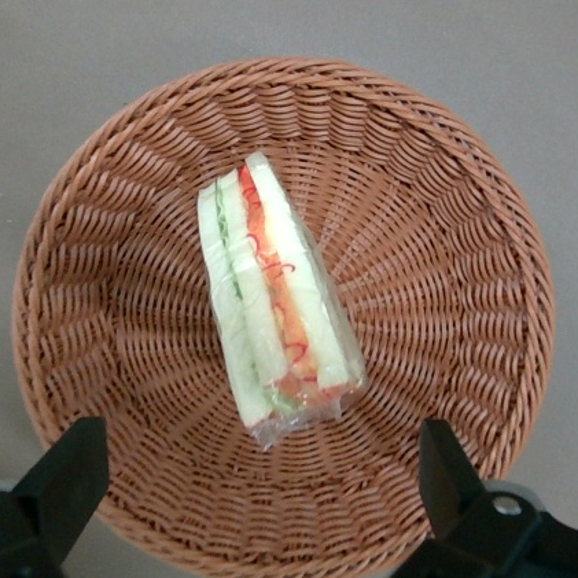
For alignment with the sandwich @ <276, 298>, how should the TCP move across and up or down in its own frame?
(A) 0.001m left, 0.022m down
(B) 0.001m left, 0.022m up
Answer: B
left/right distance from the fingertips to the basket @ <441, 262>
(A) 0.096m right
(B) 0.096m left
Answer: A
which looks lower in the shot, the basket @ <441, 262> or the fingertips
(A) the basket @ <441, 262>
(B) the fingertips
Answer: B
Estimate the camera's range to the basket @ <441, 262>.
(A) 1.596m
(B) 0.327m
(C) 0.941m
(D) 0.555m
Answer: B
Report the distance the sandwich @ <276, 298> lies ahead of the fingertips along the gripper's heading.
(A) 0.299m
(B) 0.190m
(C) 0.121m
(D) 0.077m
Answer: D
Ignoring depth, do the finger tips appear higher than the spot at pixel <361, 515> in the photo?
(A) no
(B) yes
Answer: B
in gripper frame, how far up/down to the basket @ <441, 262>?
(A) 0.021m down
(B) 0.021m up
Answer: B
